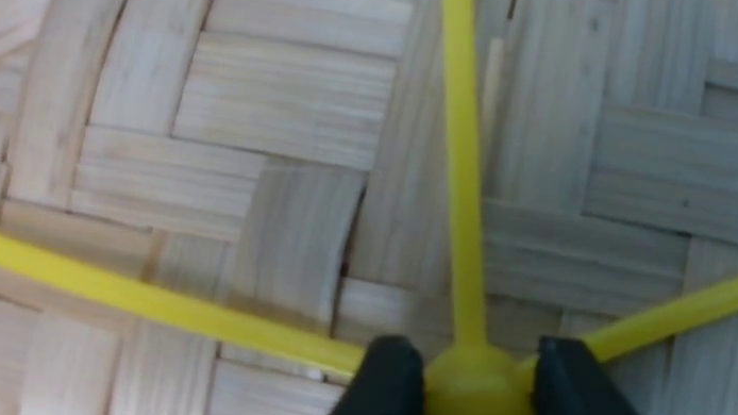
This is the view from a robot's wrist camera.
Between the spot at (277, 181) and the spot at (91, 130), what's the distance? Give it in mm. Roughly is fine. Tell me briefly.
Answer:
Looks like 28 millimetres.
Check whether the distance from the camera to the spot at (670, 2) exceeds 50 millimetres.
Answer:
Yes.
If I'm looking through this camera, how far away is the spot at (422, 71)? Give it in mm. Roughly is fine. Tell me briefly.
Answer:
It's roughly 123 millimetres from the lens.
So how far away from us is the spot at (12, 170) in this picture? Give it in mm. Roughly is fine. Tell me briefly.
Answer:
I'd say 137 millimetres.
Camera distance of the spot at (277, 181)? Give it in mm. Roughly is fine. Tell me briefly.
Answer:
That's 126 millimetres.
